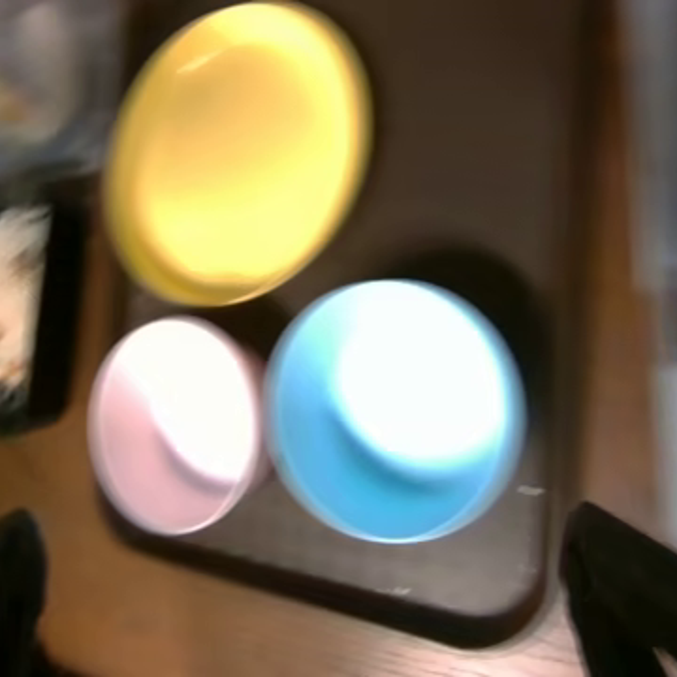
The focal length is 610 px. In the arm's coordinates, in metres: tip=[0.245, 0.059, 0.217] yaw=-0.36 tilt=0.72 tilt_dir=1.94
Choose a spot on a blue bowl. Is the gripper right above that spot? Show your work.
Blue bowl: pixel (382, 499)
Going straight down, the gripper lands at: (533, 445)
Offset right in the image ≈ -0.069 m
Offset up in the image ≈ -0.029 m
Image right, in the arm's axes = (cos(yaw), sin(yaw)) = (cos(-0.36), sin(-0.36)) = (0.936, -0.352)
Image up, in the arm's axes = (-sin(yaw), cos(yaw)) = (0.352, 0.936)
Move = offset right × image right + offset up × image up = -0.069 × (0.936, -0.352) + (-0.029) × (0.352, 0.936) = (-0.075, -0.003) m
Goal = tip + move = (0.245, 0.059) + (-0.075, -0.003) = (0.170, 0.056) m
Distance to move = √((-0.075)² + (-0.003)²) = 0.075 m
Lined up (within 0.02 m)? 0.075 ≥ 0.02, so no
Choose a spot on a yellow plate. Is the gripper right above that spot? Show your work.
Yellow plate: pixel (245, 121)
Going straight down, the gripper lands at: (533, 445)
Offset right in the image ≈ -0.163 m
Offset up in the image ≈ 0.193 m
Image right, in the arm's axes = (cos(yaw), sin(yaw)) = (cos(-0.36), sin(-0.36)) = (0.936, -0.352)
Image up, in the arm's axes = (-sin(yaw), cos(yaw)) = (0.352, 0.936)
Move = offset right × image right + offset up × image up = -0.163 × (0.936, -0.352) + 0.193 × (0.352, 0.936) = (-0.085, 0.238) m
Goal = tip + move = (0.245, 0.059) + (-0.085, 0.238) = (0.160, 0.297) m
Distance to move = √((-0.085)² + 0.238²) = 0.253 m
Lined up (within 0.02 m)? 0.253 ≥ 0.02, so no
